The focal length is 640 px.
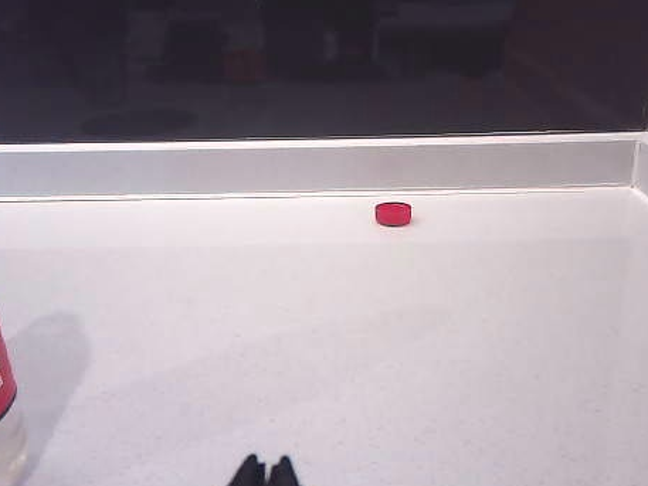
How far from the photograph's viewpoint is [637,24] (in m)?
0.62

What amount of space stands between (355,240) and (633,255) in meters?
0.22

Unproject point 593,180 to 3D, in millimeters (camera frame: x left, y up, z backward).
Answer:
(-271, 63, -647)

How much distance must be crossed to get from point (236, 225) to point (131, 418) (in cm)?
27.4

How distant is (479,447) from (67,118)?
1.758 feet

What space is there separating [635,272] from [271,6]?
40.0 centimetres

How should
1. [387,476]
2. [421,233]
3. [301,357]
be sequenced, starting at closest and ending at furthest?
[387,476], [301,357], [421,233]

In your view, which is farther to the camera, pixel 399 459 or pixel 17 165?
pixel 17 165

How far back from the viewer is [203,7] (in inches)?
24.27

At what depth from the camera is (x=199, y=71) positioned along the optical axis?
2.097 ft

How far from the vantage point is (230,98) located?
2.130 ft

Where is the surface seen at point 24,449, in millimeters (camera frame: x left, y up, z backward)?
(136, -94, -298)

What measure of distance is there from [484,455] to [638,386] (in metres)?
0.11

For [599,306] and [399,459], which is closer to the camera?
[399,459]

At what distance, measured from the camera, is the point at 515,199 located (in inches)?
24.75

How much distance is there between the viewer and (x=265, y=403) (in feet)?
1.10

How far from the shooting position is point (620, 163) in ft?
2.10

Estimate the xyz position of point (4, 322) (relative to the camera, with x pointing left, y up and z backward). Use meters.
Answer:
(0.207, -0.051, -0.424)

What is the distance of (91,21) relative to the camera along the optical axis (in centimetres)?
62.1

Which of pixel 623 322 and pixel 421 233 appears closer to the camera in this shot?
pixel 623 322

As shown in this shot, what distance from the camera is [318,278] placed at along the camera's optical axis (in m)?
0.47

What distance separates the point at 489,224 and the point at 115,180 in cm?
37.2

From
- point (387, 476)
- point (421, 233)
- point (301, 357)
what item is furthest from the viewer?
point (421, 233)
